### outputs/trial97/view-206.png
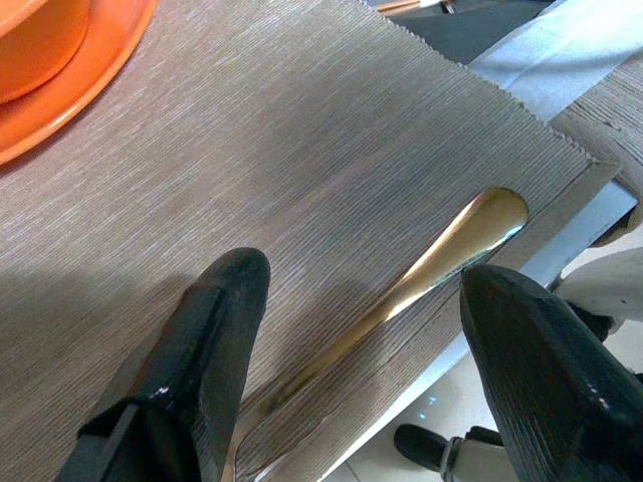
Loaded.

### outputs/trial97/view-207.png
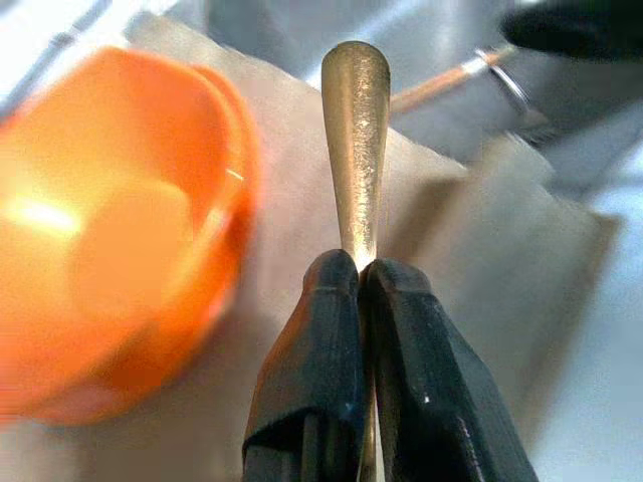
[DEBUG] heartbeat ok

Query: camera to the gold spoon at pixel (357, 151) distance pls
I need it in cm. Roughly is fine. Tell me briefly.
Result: Roughly 11 centimetres from the viewpoint.
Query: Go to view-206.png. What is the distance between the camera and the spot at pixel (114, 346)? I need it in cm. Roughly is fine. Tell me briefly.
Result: Maybe 13 centimetres.
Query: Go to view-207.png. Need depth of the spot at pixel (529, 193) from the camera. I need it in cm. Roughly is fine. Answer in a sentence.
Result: It's 19 centimetres away.
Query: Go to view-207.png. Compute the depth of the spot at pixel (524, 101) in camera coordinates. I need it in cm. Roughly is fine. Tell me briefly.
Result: 44 centimetres from the camera.
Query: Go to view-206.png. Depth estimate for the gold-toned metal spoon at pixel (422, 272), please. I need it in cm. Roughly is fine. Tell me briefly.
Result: About 13 centimetres.
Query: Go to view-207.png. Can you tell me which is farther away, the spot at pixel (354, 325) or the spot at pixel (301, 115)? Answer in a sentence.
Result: That's the spot at pixel (301, 115).
